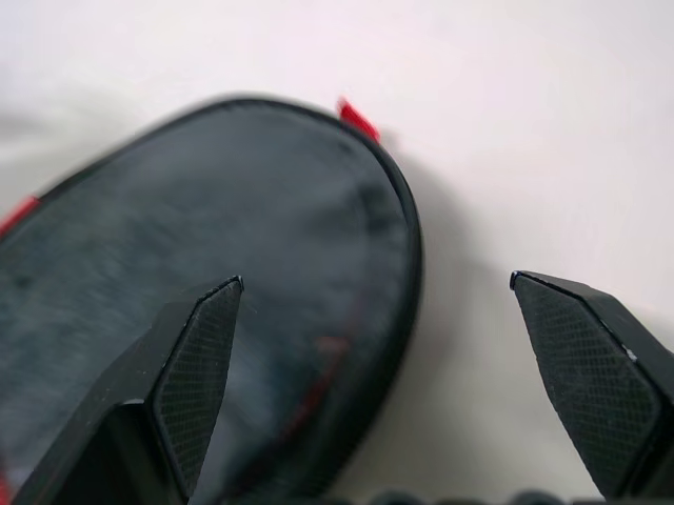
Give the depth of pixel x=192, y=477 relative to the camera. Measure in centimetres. Approx. 7.0 centimetres
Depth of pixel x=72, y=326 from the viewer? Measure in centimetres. Approx. 14.9 centimetres
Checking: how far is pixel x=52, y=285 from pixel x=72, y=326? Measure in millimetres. Approx. 27 millimetres
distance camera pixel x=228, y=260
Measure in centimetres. Approx. 14.2 centimetres
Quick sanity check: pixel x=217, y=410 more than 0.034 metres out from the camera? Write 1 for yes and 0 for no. 1
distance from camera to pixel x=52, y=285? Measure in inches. Approx. 6.5 inches
